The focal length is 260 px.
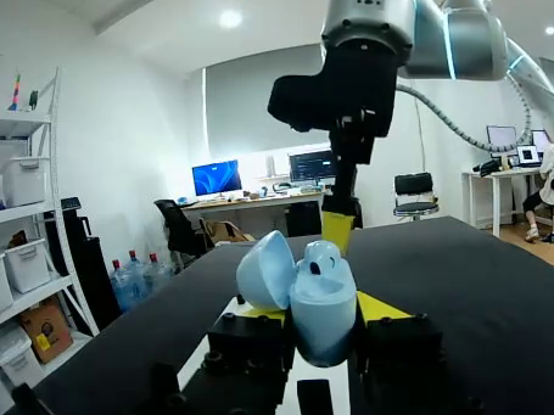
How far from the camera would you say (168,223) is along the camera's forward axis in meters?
2.181

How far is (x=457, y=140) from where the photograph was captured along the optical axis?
2.218 m

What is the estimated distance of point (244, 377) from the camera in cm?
7.2

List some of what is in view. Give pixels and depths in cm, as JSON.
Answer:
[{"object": "case", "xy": [320, 308], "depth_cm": 9.2}]

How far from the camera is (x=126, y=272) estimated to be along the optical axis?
1688 millimetres

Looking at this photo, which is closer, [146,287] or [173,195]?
[146,287]

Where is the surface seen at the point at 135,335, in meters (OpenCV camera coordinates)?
(-0.204, 0.174, 0.285)

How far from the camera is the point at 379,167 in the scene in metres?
2.571

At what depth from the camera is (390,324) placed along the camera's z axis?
83 millimetres

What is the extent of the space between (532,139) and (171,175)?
4379 mm

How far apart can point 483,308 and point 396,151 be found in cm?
262.8

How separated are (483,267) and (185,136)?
10.823 ft

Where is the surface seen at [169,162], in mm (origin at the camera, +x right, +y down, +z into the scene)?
(-1263, -501, 2775)

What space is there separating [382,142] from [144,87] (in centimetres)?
271.1

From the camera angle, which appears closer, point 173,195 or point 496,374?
point 496,374

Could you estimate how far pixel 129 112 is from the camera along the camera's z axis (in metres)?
2.156

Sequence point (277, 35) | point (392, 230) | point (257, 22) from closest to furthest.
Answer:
point (392, 230) < point (257, 22) < point (277, 35)

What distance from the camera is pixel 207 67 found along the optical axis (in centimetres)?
291.4
